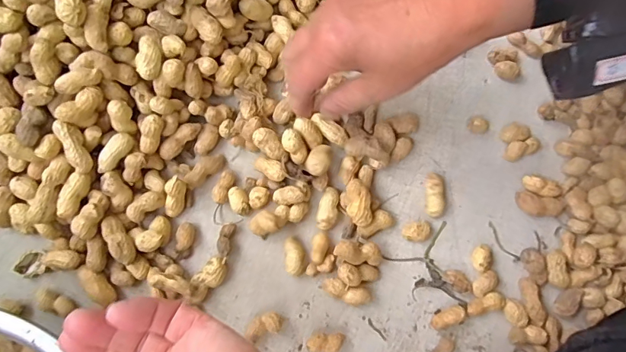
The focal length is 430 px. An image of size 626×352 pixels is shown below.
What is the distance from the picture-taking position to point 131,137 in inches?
13.17

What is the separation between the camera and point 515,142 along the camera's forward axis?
357 millimetres

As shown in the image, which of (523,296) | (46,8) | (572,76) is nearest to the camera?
(572,76)

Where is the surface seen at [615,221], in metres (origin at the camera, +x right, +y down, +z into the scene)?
(0.228, 0.034, 0.327)

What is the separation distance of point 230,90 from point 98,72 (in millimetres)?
102

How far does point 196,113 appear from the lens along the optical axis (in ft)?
1.16

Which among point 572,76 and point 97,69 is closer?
point 572,76

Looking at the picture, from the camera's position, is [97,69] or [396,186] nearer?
[97,69]

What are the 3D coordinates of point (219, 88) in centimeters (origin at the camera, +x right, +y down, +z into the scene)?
(-7.9, -7.4, 36.9)

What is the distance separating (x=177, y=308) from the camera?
21.7cm

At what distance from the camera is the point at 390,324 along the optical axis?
1.104 feet

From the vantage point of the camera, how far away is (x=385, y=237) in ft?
1.15

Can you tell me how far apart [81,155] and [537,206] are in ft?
1.16

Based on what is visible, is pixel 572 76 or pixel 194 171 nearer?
pixel 572 76

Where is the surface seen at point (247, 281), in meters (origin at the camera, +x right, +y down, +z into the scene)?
(-0.052, 0.083, 0.342)

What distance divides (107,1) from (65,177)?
0.13 metres

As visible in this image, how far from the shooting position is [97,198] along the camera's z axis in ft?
1.08

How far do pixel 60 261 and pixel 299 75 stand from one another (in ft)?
0.74

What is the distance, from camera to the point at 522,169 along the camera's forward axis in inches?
14.38

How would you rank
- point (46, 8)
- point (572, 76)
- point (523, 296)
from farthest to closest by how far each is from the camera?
point (523, 296) → point (46, 8) → point (572, 76)

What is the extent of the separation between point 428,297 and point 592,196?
0.15 meters

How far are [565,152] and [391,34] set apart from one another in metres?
0.22

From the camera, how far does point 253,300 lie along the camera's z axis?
0.34 metres
